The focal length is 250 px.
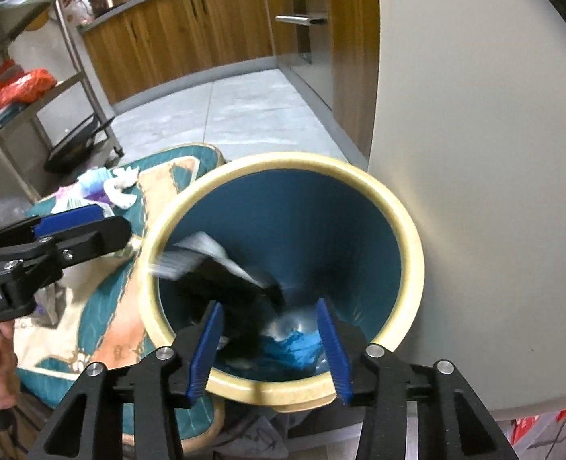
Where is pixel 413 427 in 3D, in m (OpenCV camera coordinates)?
(0.226, 0.322, 0.270)

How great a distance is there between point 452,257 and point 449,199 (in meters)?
0.046

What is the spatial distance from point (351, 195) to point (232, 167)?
14.0 centimetres

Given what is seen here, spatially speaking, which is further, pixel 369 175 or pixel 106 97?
pixel 106 97

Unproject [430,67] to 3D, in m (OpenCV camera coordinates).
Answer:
(0.110, -0.122, 0.130)

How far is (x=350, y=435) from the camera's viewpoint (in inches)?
11.17

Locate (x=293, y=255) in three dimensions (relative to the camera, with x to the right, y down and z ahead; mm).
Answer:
(16, 39, 384)

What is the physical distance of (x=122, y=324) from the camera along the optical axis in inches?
7.64

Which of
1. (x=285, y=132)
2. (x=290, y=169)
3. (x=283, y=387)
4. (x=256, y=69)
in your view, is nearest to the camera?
(x=283, y=387)

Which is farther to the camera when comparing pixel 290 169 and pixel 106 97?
pixel 106 97

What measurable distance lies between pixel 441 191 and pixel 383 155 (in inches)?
3.84

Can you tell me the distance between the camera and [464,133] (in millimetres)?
125

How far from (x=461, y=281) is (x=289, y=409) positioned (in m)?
0.160

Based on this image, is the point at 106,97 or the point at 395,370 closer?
the point at 395,370

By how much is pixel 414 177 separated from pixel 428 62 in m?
0.107

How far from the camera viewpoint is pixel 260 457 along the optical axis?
0.198 metres

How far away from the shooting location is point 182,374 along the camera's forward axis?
62mm

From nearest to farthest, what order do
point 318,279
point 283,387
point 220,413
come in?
point 283,387, point 220,413, point 318,279

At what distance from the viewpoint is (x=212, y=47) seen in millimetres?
1232

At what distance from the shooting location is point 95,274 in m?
0.233

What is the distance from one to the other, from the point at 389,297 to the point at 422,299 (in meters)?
0.051

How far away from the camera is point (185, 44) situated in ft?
3.818

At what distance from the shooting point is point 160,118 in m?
1.126
